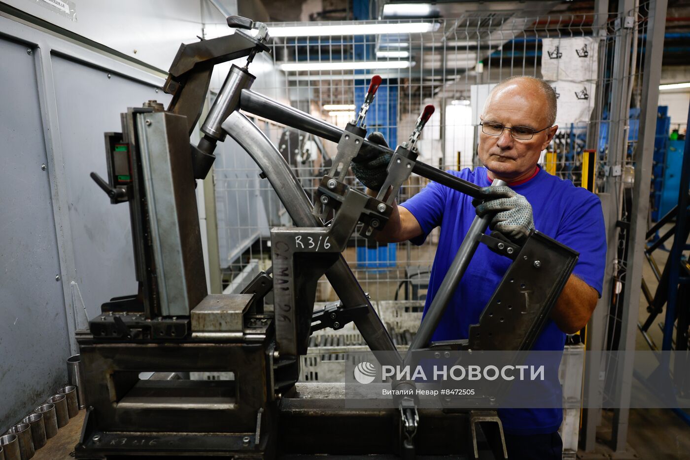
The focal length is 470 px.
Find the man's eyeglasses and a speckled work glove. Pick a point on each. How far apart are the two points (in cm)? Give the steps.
Man's eyeglasses: pixel (514, 130), depth ~ 103.0 cm
Speckled work glove: pixel (506, 212), depth ~ 85.5 cm
Offset across the image ~ 19.9 cm
Depth offset = 103.0 - 85.5 = 17.5 cm
Distance = sqrt(offset across the image**2 + depth offset**2) = sqrt(19.9**2 + 17.5**2) = 26.5 cm
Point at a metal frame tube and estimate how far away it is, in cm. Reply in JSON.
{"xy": [308, 219], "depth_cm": 80.8}
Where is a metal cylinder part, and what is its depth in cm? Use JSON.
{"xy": [226, 101], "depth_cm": 82.6}
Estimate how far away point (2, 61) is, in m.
0.944
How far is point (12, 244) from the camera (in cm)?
97.9
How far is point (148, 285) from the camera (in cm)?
73.6
